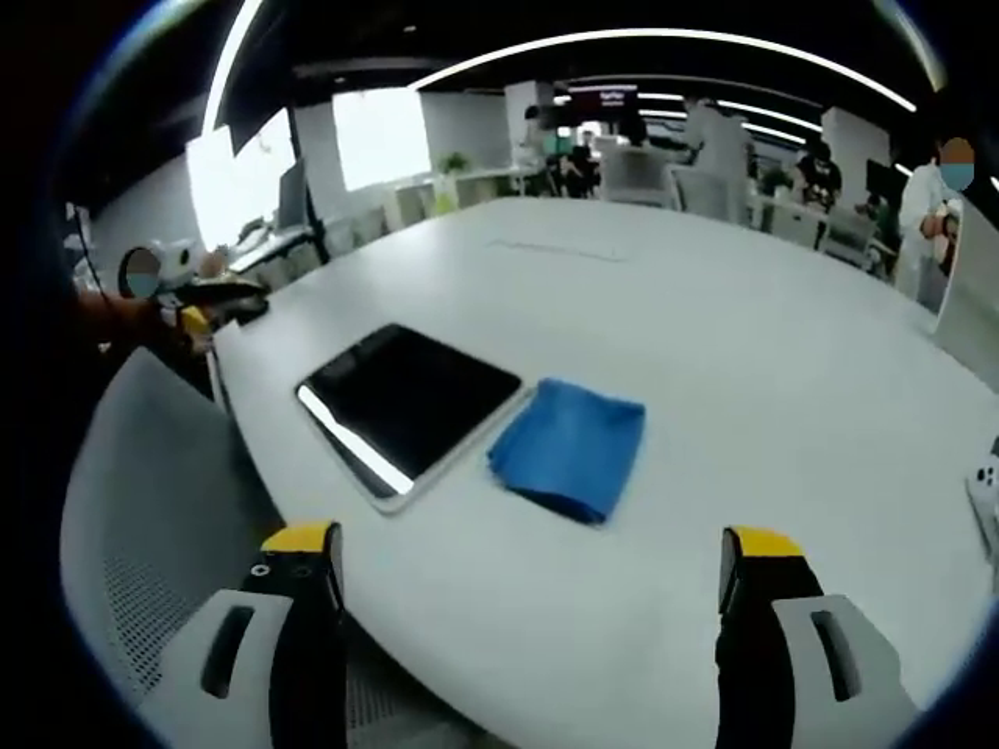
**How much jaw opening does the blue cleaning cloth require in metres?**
0.089 meters.

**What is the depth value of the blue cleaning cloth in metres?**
0.207 meters.

